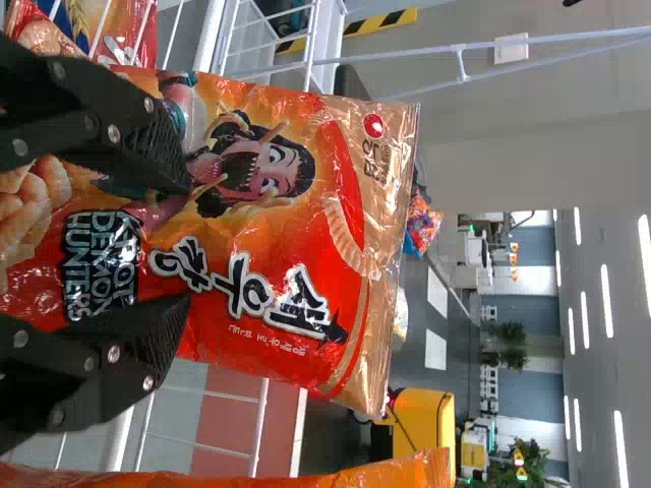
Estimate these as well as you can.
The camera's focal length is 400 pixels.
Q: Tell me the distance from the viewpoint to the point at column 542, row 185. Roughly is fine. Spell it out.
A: one hundred seventy-five centimetres
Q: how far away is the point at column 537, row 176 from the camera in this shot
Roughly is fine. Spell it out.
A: one hundred sixty-eight centimetres
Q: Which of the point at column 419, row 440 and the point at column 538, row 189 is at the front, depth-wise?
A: the point at column 538, row 189
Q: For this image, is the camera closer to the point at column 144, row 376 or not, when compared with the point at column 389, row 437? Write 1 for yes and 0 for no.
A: 1
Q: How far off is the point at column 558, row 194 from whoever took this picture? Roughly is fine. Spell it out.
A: one hundred eighty-one centimetres
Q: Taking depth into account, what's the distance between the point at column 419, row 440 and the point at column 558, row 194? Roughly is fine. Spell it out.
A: one hundred ninety-eight centimetres
